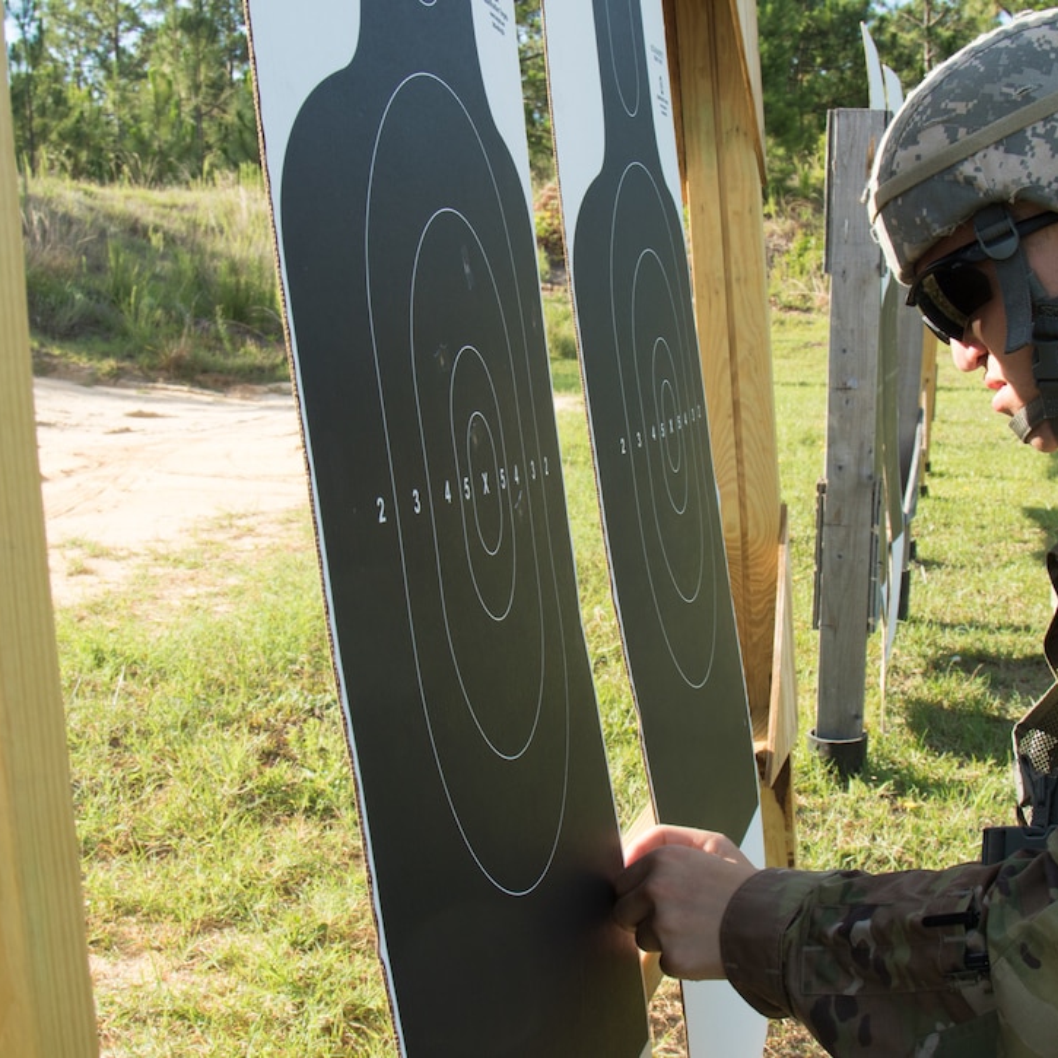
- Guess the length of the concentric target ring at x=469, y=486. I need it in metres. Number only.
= 0.47
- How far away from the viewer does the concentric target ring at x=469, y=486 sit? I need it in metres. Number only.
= 1.24
